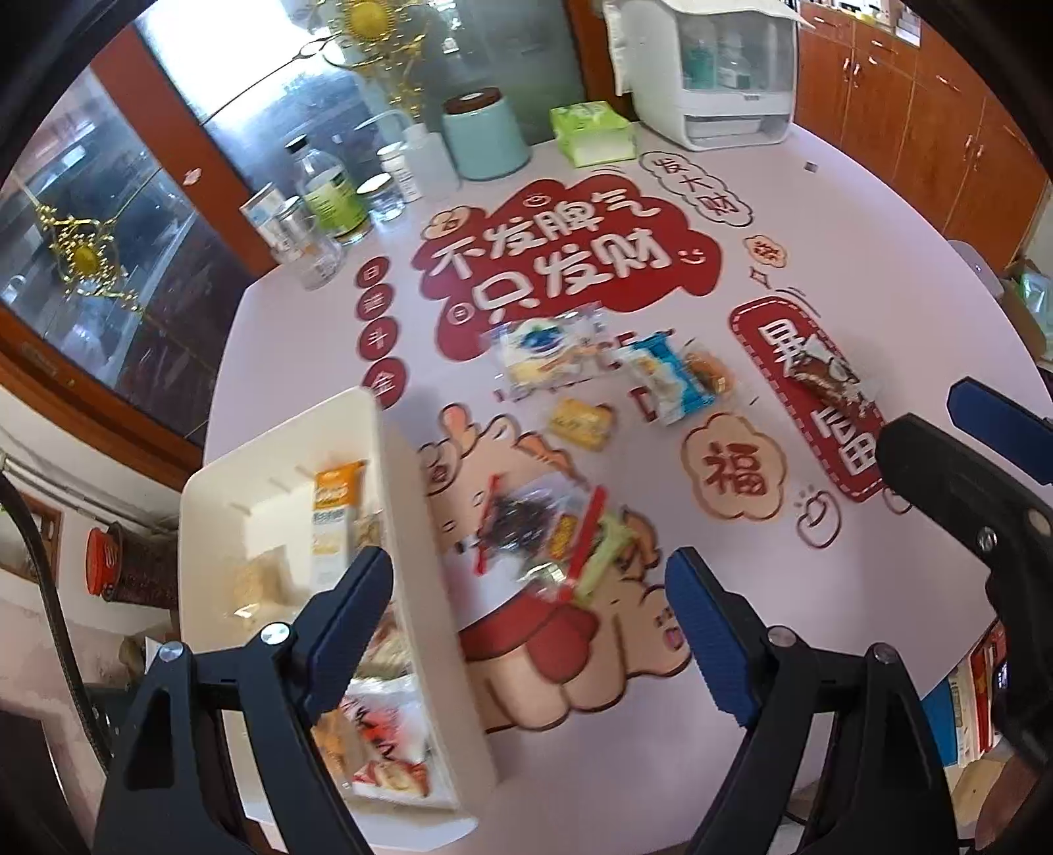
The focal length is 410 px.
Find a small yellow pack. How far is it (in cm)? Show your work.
Pixel: (583, 421)
Opposite edges: (548, 418), (614, 431)
Apparent size = sqrt((614 - 548)^2 + (431 - 418)^2) = 67 px
Real size ≈ 5.0 cm
Depth = focal length * real size / apparent size = 410 * 5.0 / 67 = 30.6 cm
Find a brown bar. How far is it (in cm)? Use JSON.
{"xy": [826, 379], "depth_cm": 26.0}
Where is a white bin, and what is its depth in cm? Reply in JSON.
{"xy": [402, 527], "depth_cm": 23.9}
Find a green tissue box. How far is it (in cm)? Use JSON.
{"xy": [593, 132], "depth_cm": 42.2}
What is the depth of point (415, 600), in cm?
21.8
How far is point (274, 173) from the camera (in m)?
0.444
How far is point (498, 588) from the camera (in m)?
0.275
